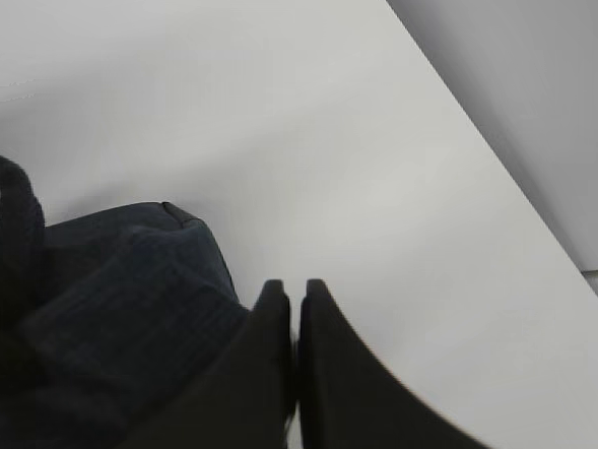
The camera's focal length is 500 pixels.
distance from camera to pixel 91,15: 0.344 meters
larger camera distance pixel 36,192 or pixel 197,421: Pixel 36,192
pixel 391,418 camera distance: 0.067 meters
